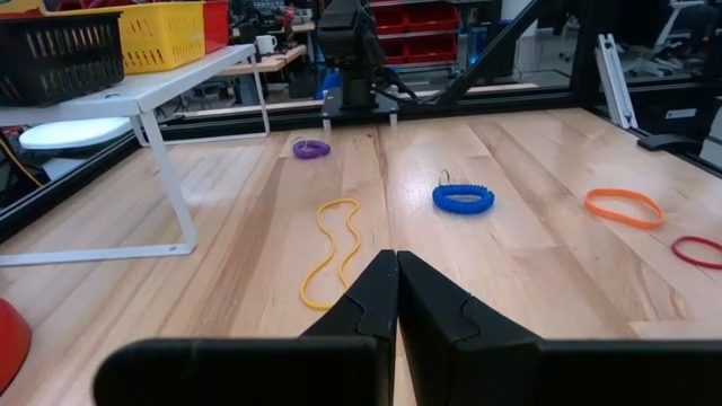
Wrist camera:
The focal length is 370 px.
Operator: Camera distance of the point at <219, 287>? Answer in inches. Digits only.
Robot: 11.1
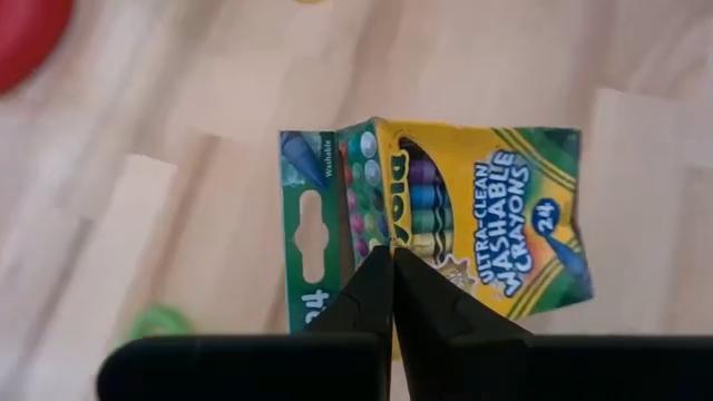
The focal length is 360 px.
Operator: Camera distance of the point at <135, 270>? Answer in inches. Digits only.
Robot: 8.7
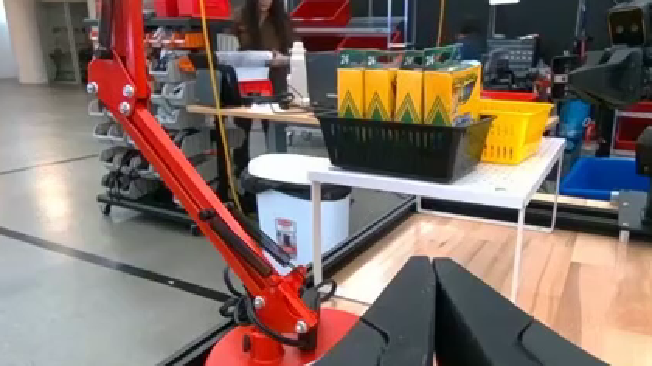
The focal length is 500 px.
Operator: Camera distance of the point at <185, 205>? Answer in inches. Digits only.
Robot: 15.5
